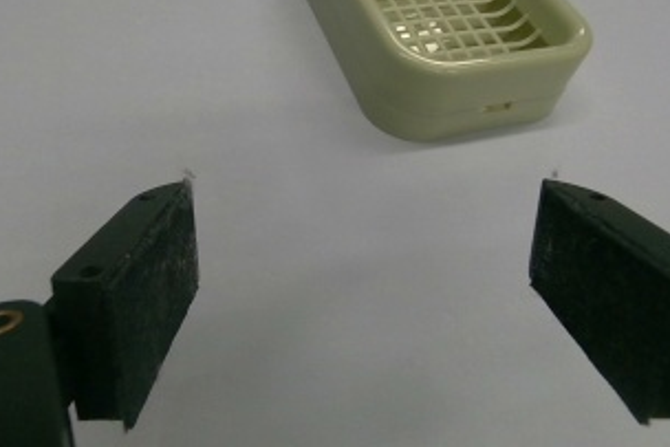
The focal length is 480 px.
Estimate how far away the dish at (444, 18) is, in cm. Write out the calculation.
Actual size ≈ 10.2 cm
Edge pixels: (322, 30), (589, 30)
Size in pixels = 589 - 322 = 267 px
Depth = focal length × actual size / size in pixels = 480 × 10.2 / 267 = 18.3 cm
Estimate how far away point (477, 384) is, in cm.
12.9
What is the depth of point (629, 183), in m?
0.18
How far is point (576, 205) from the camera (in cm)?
8.7
